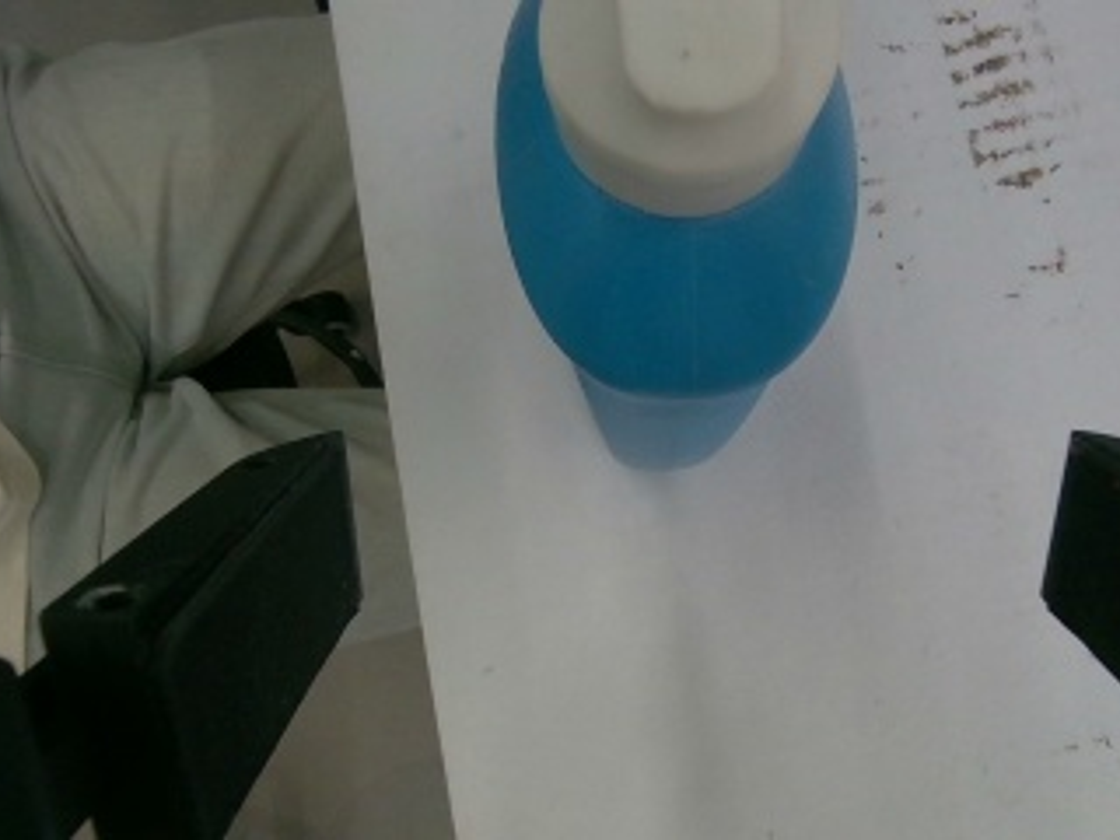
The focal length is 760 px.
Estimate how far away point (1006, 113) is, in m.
0.28
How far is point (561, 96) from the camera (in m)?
0.08
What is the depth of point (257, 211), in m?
0.43
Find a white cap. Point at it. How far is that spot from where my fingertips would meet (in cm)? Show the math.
Where the fingertips would meet: pixel (688, 463), depth ~ 11.2 cm
White cap: pixel (694, 78), depth ~ 7.1 cm
Ahead = object depth - fingertip depth = 7.1 - 11.2 = -4.1 cm
Right of the fingertips ~ -0.3 cm
Down from the fingertips ~ -3.8 cm
Distance = sqrt(ahead**2 + right**2 + down**2) = sqrt((-4.1)**2 + (-0.3)**2 + (-3.8)**2) = 5.6 cm
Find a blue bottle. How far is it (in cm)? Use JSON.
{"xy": [677, 264], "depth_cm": 9.6}
